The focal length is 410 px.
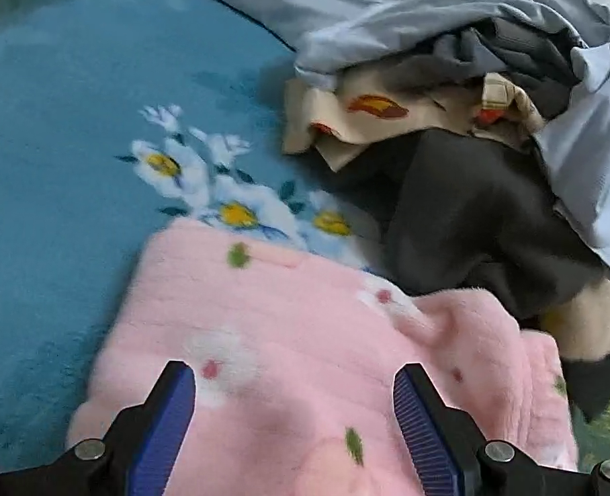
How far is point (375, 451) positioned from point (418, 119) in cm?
20.1

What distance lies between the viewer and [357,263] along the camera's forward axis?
278mm

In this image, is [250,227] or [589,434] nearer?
[250,227]

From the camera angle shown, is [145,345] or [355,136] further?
[355,136]

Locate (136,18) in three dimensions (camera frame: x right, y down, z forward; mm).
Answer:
(-147, -205, 306)

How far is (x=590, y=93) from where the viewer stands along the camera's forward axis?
216 millimetres

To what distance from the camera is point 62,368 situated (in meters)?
0.17

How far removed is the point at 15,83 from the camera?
22.7 centimetres

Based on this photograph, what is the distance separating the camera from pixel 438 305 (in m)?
0.20

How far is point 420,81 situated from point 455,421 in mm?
236

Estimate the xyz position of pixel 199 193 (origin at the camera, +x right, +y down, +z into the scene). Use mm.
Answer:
(-65, -34, 251)

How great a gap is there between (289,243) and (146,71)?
17.5 centimetres

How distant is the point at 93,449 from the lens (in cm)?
6.8

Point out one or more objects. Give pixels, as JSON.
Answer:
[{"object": "pink fleece garment", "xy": [283, 365]}]

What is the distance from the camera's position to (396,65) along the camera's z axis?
0.884 feet

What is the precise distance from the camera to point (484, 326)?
7.30 inches

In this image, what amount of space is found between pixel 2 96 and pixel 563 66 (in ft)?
1.29

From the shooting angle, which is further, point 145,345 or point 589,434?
point 589,434
